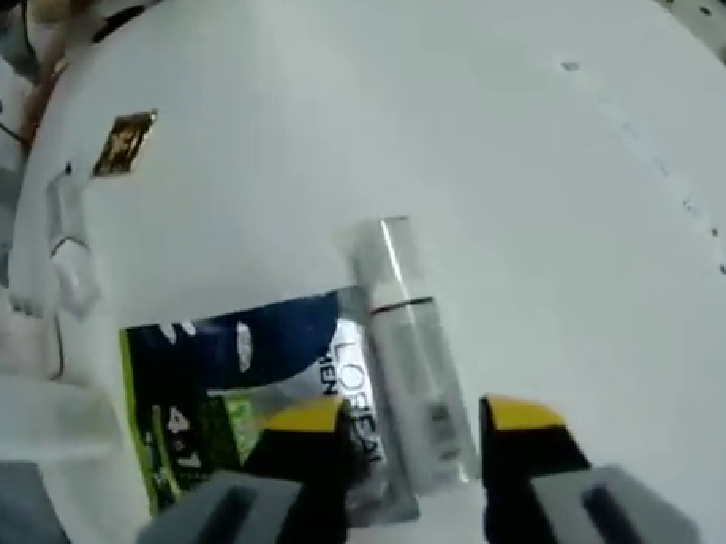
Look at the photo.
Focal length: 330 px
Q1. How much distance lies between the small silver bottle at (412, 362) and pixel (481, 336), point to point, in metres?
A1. around 0.048 metres

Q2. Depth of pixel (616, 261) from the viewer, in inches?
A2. around 6.2 inches

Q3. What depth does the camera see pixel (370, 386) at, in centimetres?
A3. around 14.6 centimetres

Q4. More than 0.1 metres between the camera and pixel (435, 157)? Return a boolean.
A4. true

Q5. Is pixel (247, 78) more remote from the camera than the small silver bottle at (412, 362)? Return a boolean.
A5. true

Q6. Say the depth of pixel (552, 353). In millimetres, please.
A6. around 145 millimetres

